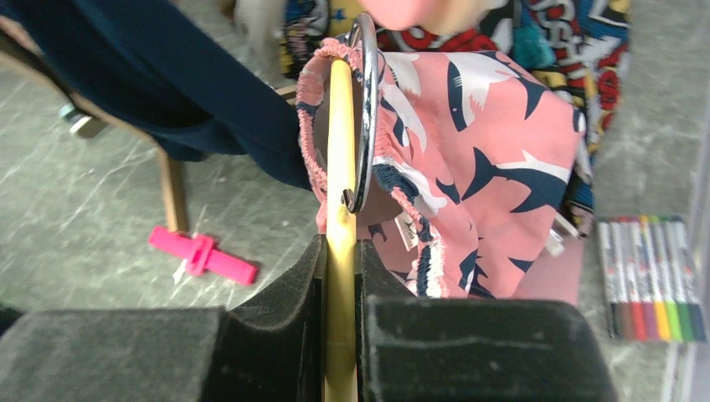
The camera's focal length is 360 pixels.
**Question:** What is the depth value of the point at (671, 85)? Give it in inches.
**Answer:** I'd estimate 18.7 in.

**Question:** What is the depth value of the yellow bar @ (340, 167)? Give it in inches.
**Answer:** I'd estimate 5.9 in.

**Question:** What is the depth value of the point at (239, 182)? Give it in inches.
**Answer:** I'd estimate 19.9 in.

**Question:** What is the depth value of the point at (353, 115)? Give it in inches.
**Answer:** I'd estimate 6.9 in.

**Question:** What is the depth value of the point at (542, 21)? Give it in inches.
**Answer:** I'd estimate 15.3 in.

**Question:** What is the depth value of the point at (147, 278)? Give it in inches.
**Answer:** I'd estimate 19.2 in.

